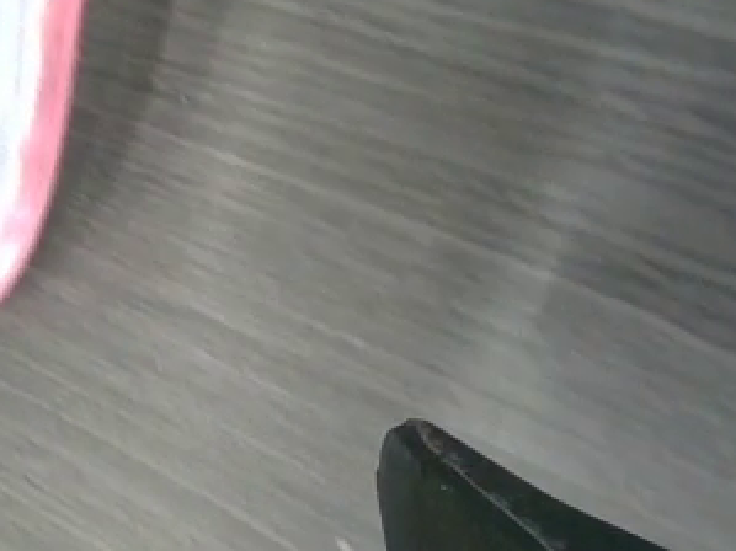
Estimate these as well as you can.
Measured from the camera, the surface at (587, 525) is 10.8 cm away.
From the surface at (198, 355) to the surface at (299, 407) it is 2.5 cm.
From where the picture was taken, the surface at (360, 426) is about 20.8 cm away.
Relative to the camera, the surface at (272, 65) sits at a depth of 20.1 cm.
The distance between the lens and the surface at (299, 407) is 21.3 cm.
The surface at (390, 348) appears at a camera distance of 20.3 cm.
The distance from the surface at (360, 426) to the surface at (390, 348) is 1.7 cm.
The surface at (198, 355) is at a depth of 22.0 cm.
